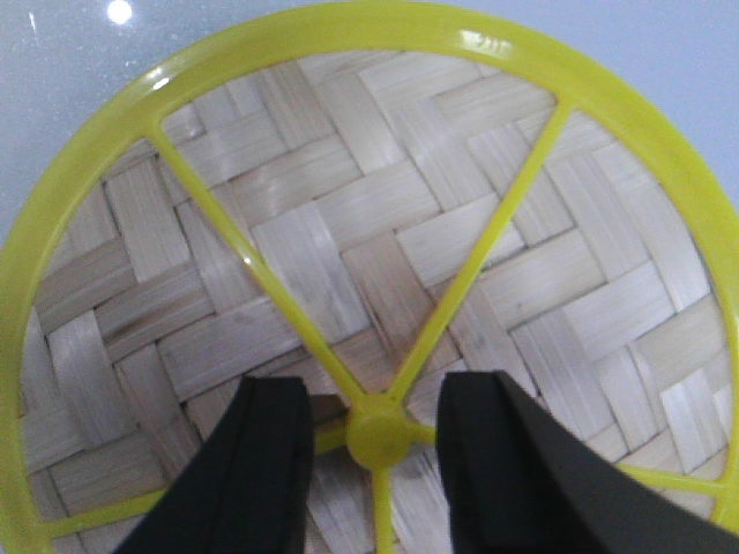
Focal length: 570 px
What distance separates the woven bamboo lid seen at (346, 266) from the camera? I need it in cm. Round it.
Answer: Approximately 14 centimetres.
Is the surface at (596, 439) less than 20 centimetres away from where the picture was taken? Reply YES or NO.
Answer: YES
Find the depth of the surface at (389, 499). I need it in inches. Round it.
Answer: About 5 inches.
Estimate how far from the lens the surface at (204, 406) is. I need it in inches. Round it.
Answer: Looks like 6 inches.
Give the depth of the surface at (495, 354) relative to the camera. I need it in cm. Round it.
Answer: Looks like 14 centimetres.
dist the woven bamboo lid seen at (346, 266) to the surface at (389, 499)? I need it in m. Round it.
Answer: I'd say 0.06 metres.
